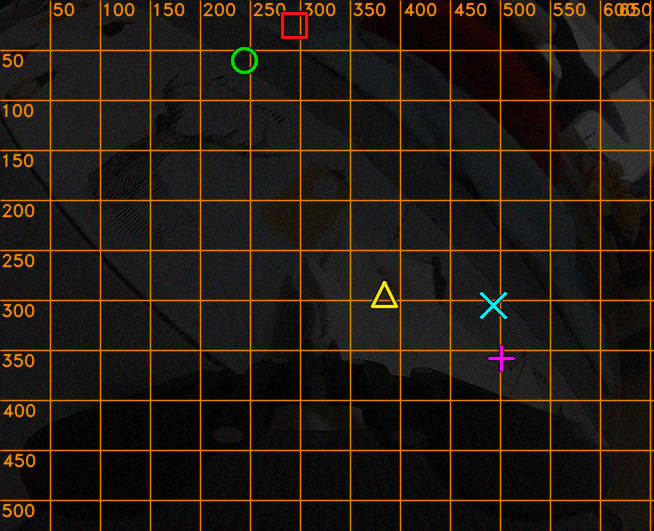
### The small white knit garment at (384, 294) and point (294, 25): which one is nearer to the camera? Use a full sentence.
Out of the small white knit garment at (384, 294) and point (294, 25), closest to the camera is the small white knit garment at (384, 294).

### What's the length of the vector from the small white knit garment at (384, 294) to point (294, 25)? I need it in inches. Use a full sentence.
Going straight from the small white knit garment at (384, 294) to point (294, 25) covers 21.6 in.

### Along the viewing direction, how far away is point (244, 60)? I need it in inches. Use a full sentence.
Point (244, 60) has a depth from the camera of 14.5 in.

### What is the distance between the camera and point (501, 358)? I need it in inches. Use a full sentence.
Along the camera's viewing axis, point (501, 358) is 14.9 in out.

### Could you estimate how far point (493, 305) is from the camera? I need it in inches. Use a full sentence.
From the viewpoint of this photo, point (493, 305) is 16.2 in away.

